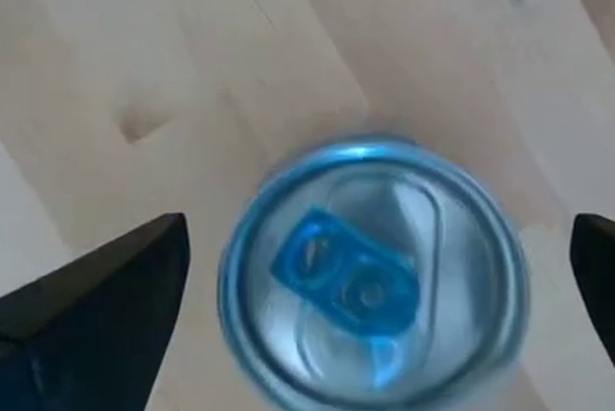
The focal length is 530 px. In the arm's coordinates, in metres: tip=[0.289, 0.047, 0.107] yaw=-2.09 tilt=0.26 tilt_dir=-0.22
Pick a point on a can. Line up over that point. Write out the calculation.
Can: pixel (375, 292)
Spot straight below the gripper: (379, 173)
Offset right in the image ≈ -0.001 m
Offset up in the image ≈ -0.044 m
Image right, in the arm's axes = (cos(yaw), sin(yaw)) = (cos(-2.09), sin(-2.09)) = (-0.496, -0.868)
Image up, in the arm's axes = (-sin(yaw), cos(yaw)) = (0.868, -0.496)
Move = offset right * image right + offset up * image up = -0.001 * (-0.496, -0.868) + (-0.044) * (0.868, -0.496) = (-0.038, 0.023) m
New position = tip + move = (0.289, 0.047) + (-0.038, 0.023) = (0.251, 0.070) m
Length of the move = sqrt((-0.038)^2 + 0.023^2) = 0.044 m
Already lined up (within 0.02 m)? 0.044 >= 0.02, so no
